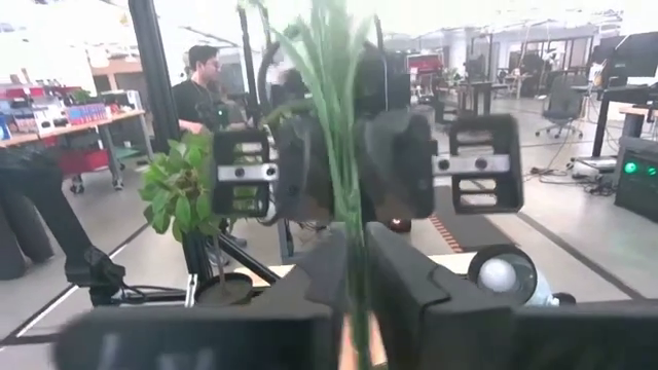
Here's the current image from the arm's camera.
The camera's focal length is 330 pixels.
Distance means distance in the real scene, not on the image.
How far is pixel column 133, row 202 to pixel column 122, row 134? Write numbers in words.
Answer: One hundred twenty-four centimetres.
What distance separates pixel column 428, row 236 from the camera? Write numbers in words.
Answer: Two hundred sixty-three centimetres.
Work out how far pixel column 122, row 134 is from the camera's viewpoint. Write numbers in words.
Answer: Four hundred forty-two centimetres.
I'd like the distance from the camera to pixel column 59, row 20. Write numbers in words.
Answer: Three hundred sixty-eight centimetres.
Tell me the distance from the viewpoint to pixel column 133, row 202. Write numbers in words.
Answer: Three hundred seventy-four centimetres.
From where this photo was taken, how far away is pixel column 638, row 38? Write numbers in words.
Answer: Two hundred eighty-six centimetres.
Assess if pixel column 38, row 63 is at a larger distance from the camera than pixel column 77, row 275.
Answer: Yes.
